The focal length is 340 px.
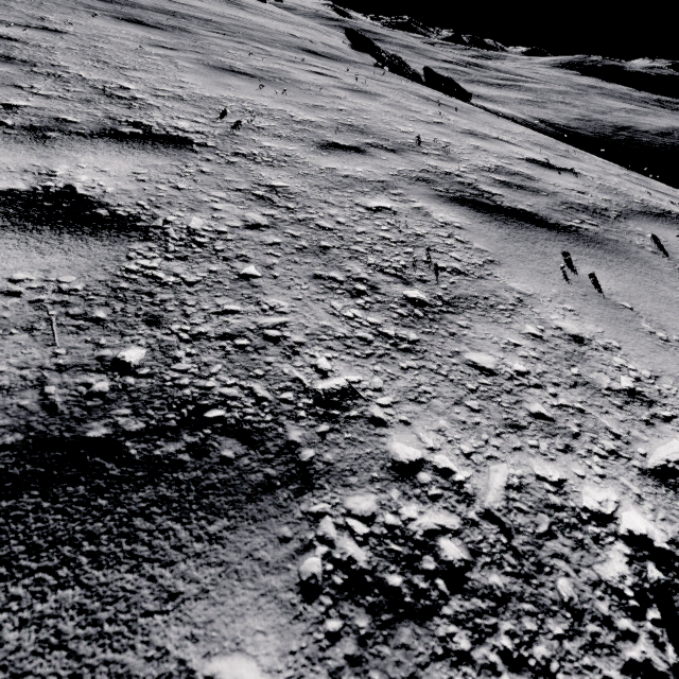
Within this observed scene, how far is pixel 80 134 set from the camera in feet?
6.27

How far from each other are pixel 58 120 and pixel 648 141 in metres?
93.5

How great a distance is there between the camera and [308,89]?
4.29 m

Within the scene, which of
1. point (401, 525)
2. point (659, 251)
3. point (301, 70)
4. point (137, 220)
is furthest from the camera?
point (301, 70)

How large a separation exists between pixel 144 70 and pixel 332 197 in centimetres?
315

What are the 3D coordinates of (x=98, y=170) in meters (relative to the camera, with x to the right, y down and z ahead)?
(-1.15, -0.81, 1.62)

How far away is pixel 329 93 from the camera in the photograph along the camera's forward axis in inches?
171

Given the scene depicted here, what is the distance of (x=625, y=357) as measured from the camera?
126cm

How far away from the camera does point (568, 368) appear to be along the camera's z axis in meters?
1.15

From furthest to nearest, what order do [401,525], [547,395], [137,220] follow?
[137,220]
[547,395]
[401,525]

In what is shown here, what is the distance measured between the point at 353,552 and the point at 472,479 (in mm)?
330

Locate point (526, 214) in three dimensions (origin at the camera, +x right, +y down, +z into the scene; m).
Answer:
(1.24, -0.83, 2.25)

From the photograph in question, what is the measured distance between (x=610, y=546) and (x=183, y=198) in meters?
1.89

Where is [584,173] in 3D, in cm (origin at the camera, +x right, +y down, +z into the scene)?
(261, -177, 363)

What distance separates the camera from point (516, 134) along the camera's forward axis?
589 cm

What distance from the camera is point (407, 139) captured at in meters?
3.26

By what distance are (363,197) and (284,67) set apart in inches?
197

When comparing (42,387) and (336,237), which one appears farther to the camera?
(336,237)

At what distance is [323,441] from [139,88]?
3580mm

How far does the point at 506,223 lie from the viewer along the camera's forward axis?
6.79 ft

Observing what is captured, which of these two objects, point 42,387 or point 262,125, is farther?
point 262,125

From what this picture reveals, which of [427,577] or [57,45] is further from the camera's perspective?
[57,45]

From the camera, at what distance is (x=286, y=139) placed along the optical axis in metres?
2.56
